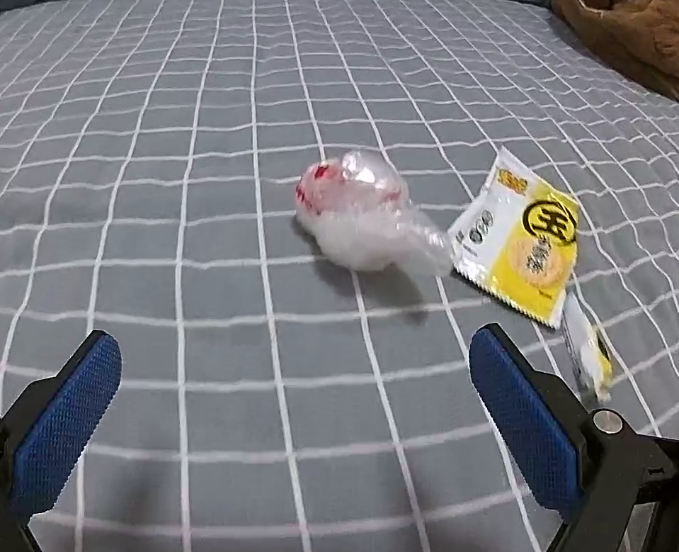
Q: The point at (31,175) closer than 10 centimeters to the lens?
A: no
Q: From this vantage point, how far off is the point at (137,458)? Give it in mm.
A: Its depth is about 171 millimeters.
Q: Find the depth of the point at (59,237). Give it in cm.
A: About 23.5 centimeters.
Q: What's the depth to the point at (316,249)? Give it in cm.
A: Roughly 25.7 centimeters from the viewpoint.
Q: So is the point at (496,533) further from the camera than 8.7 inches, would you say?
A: no
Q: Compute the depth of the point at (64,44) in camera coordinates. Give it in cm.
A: Approximately 44.0 centimeters.
